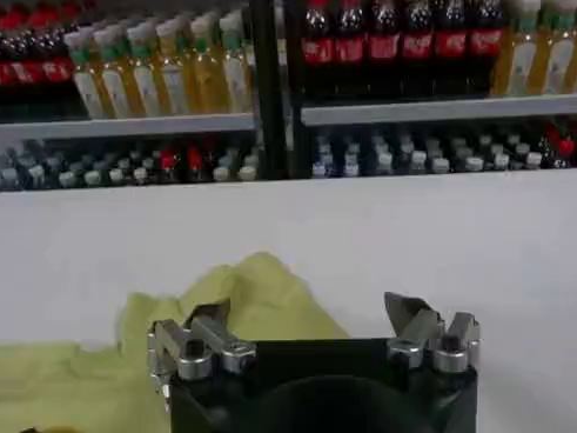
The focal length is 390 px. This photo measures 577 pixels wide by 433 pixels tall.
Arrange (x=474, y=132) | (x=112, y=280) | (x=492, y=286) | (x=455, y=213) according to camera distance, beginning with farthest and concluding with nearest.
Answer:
(x=474, y=132), (x=455, y=213), (x=112, y=280), (x=492, y=286)

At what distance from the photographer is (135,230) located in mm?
381

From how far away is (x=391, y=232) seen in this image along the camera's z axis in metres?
0.34

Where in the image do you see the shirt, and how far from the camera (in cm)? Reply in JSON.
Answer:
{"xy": [61, 378], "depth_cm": 24.1}

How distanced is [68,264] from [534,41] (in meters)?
0.93

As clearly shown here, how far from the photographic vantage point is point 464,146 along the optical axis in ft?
3.36

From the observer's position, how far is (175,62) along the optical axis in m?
0.90

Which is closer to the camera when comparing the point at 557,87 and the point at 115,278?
the point at 115,278

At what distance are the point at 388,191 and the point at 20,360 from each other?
0.34 metres

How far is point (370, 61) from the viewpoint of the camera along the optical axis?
862mm

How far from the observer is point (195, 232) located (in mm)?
369

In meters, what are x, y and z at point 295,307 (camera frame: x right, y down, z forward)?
(0.005, 0.065, 0.276)

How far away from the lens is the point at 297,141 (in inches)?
35.62

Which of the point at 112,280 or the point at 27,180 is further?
the point at 27,180

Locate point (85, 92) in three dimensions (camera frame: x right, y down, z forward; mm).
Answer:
(-487, -296, 949)

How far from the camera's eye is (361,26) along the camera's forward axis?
831 millimetres

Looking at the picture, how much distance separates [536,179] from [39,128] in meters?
1.05

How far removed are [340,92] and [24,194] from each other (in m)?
0.67
